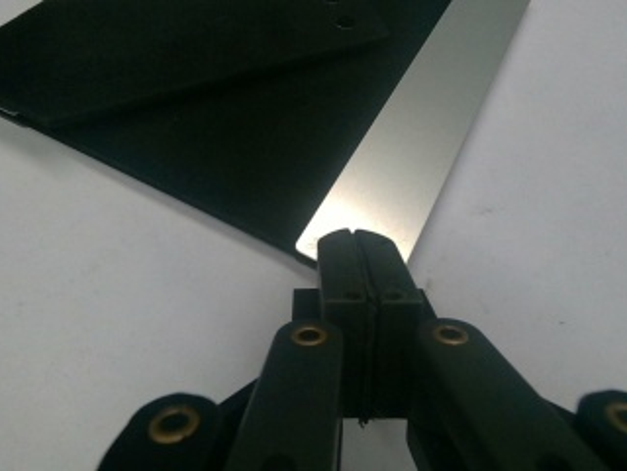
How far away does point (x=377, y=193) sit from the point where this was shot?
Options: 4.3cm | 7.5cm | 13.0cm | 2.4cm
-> 13.0cm
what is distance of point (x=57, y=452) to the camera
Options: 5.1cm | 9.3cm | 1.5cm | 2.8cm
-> 9.3cm
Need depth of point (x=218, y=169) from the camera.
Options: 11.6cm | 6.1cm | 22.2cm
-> 11.6cm
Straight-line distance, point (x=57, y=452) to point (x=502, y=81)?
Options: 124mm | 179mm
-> 179mm
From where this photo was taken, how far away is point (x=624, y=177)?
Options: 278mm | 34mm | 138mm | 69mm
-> 138mm
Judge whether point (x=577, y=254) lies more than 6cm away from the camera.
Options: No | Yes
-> Yes
